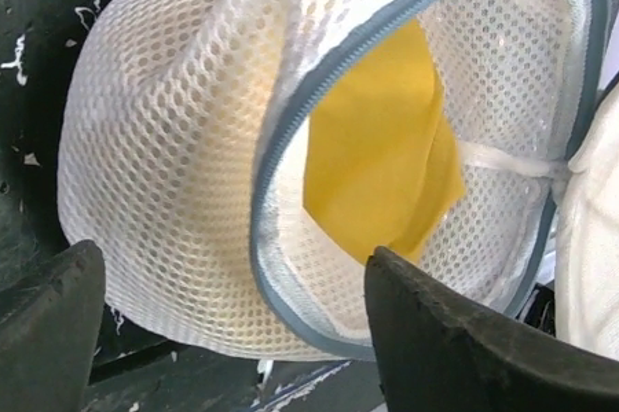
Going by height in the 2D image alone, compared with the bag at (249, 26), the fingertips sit lower.
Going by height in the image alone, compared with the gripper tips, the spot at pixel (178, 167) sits higher.
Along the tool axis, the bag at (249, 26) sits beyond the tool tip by 3 cm.
